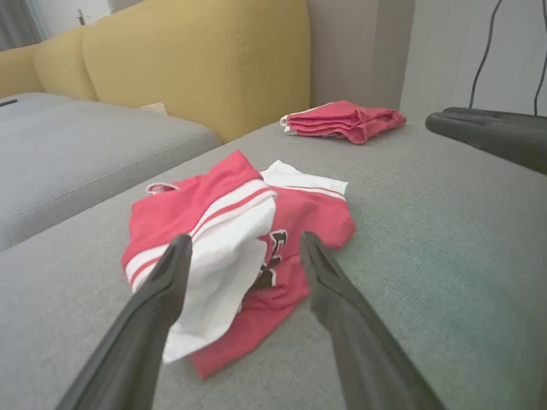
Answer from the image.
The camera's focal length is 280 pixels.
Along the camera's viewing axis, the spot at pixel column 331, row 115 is 46.1 cm out.
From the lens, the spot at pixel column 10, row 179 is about 53.7 cm away.
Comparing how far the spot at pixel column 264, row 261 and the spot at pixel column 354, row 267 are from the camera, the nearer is the spot at pixel column 264, row 261.
